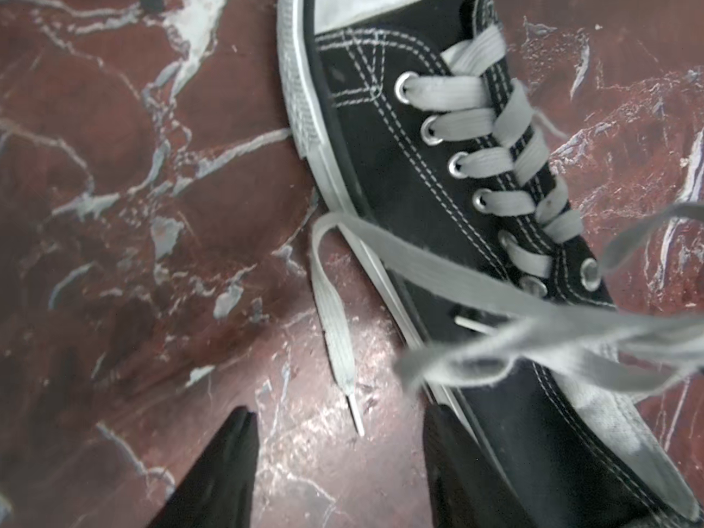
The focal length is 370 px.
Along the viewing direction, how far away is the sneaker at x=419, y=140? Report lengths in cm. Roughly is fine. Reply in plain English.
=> That's 13 cm.
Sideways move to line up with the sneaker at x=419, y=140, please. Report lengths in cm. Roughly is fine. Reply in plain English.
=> 3 cm to the right.
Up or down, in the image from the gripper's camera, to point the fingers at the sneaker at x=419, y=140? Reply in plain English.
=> In the picture, up.
